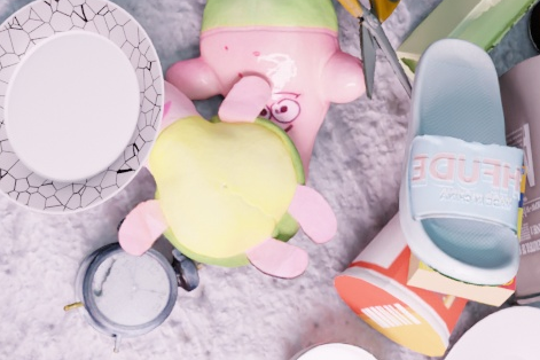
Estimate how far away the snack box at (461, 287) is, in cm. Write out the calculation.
Endpoints: (408, 281), (522, 219)
Actual size ≈ 11.8 cm
Size in the image = √((522 − 408)² + (281 − 219)²) = 130 px
Focal length ≈ 1050 px
Distance from the camera = focal length × actual size / size in the image = 1050 × 11.8 / 130 = 95.3 cm
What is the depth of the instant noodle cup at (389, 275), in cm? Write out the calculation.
Endpoints: (357, 256), (449, 344)
Actual size ≈ 12.3 cm
Size in the image = √((449 − 357)² + (344 − 256)²) = 127 px
Distance from the camera = focal length × actual size / size in the image = 1050 × 12.3 / 127 = 101.7 cm
